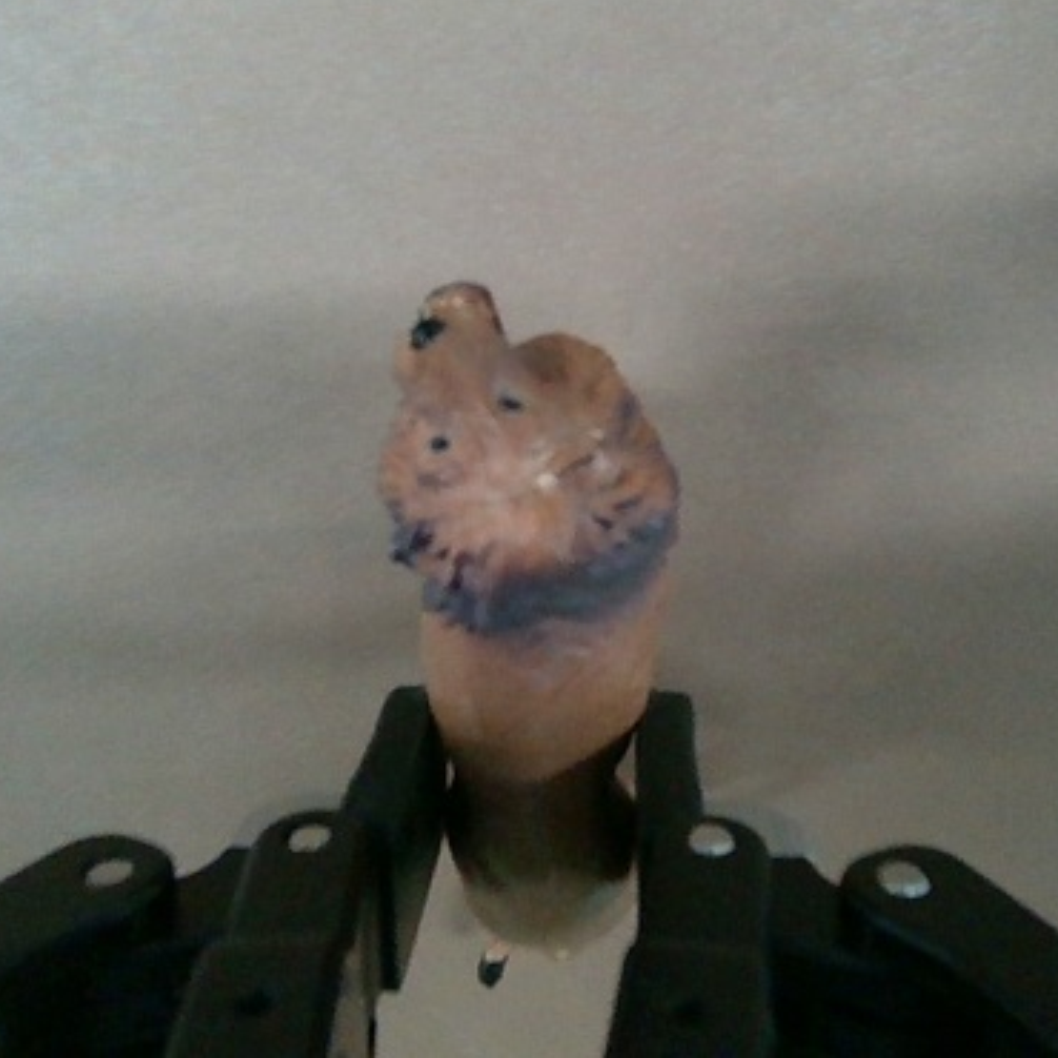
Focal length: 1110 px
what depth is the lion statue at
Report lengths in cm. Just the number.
10.9

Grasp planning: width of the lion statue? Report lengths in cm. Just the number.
2.7

